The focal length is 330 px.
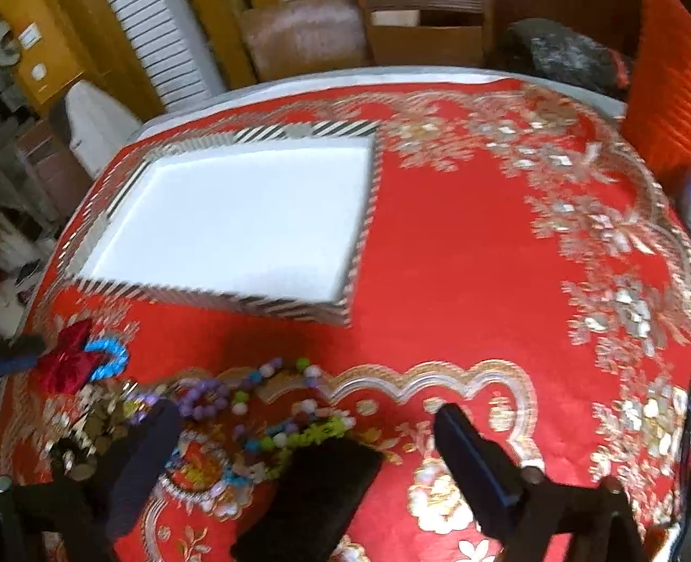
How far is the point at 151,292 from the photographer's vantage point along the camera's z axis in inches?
9.63

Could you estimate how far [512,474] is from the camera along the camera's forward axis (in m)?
0.064

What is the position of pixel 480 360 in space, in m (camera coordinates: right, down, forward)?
(0.095, 0.053, 0.208)

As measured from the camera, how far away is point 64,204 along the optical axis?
83.8 cm

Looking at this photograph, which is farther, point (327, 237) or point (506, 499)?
point (327, 237)

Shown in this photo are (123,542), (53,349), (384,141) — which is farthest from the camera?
(384,141)

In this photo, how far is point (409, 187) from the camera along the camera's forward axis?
0.311 metres

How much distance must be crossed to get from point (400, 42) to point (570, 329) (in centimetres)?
85.0

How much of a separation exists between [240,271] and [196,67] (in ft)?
3.411

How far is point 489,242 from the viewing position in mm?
264

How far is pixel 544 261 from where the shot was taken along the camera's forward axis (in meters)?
0.246

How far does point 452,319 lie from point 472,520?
0.139 meters

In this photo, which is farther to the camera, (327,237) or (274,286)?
(327,237)

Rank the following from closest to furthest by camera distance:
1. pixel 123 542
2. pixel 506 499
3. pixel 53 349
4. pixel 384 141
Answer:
1. pixel 506 499
2. pixel 123 542
3. pixel 53 349
4. pixel 384 141

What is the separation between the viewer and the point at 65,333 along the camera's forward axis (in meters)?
0.248

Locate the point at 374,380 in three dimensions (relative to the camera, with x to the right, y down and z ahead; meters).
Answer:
(0.020, 0.065, 0.210)

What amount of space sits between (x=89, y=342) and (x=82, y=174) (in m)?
0.913

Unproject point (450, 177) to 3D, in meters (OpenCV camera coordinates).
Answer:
(0.110, -0.107, 0.314)

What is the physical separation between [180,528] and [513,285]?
311 millimetres

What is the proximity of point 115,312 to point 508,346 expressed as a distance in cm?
35.8

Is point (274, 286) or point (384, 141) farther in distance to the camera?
point (384, 141)

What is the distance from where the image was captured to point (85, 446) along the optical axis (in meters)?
0.184

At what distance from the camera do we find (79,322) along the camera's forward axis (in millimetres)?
260
